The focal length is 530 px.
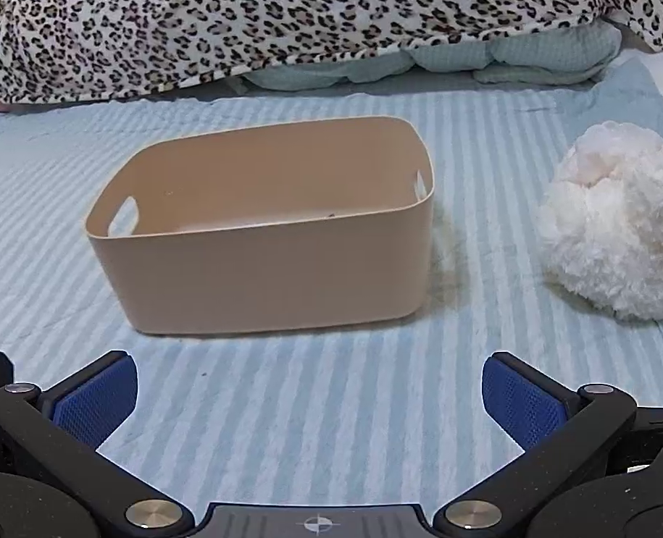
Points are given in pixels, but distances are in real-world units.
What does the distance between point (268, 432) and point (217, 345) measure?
0.347 ft

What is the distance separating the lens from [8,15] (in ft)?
3.016

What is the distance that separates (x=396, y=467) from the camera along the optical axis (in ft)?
1.172

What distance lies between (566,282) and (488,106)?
1.478 ft

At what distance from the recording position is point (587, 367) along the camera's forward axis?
398 millimetres

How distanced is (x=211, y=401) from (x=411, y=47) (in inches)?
26.34

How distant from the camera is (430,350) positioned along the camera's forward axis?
1.442ft

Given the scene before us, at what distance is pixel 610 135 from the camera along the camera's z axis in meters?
0.462

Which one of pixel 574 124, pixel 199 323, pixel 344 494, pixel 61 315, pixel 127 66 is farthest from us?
pixel 127 66

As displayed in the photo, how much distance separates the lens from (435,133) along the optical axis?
0.746 m

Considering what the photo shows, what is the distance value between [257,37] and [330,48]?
0.418 ft

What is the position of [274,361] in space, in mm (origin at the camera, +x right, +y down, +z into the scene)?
(-46, 77, 441)

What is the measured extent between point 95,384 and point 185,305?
1.121 ft

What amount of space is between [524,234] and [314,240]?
0.843 feet

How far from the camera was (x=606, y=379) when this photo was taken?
1.265 feet

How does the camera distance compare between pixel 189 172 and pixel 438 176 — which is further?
pixel 438 176

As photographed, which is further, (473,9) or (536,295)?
(473,9)

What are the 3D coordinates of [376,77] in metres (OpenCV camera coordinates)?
(0.082, -0.341, 0.927)

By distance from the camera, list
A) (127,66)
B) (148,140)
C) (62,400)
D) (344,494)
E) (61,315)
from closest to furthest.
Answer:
(62,400) → (344,494) → (61,315) → (148,140) → (127,66)

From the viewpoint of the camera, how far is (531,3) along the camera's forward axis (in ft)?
2.459

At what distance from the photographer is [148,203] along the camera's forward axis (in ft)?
1.832

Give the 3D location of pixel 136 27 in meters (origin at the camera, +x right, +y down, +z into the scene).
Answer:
(-0.356, -0.437, 0.875)

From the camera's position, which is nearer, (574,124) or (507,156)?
(507,156)
